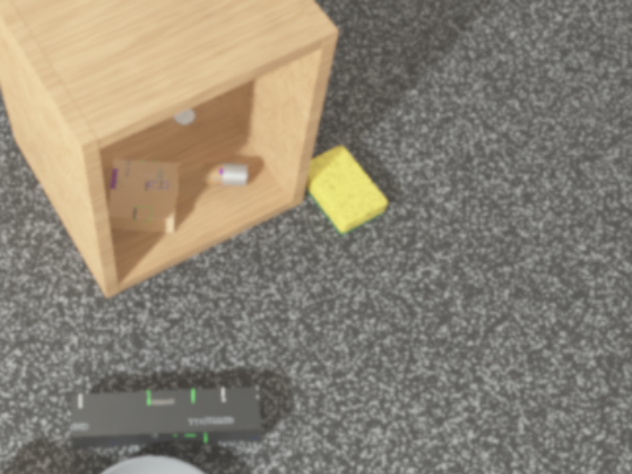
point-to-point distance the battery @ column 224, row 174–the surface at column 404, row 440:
36 cm
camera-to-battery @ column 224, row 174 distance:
107 cm
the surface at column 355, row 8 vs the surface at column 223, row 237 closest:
the surface at column 223, row 237
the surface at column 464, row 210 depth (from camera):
113 cm
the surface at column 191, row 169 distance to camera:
110 cm
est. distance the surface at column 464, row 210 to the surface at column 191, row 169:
32 cm
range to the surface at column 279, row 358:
101 cm
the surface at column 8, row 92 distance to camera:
99 cm
